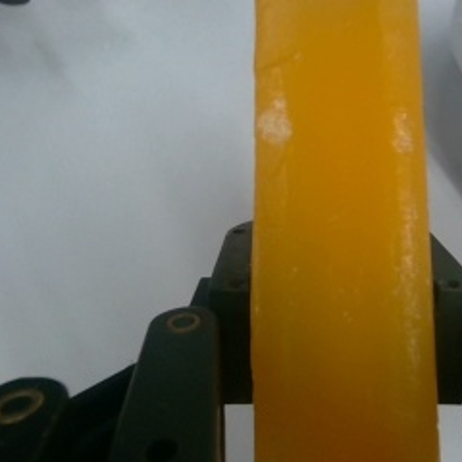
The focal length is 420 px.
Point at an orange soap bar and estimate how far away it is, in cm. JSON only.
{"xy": [343, 341], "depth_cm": 6.8}
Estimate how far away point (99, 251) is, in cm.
20.4
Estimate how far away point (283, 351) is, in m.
0.070
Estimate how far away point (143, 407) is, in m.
0.054
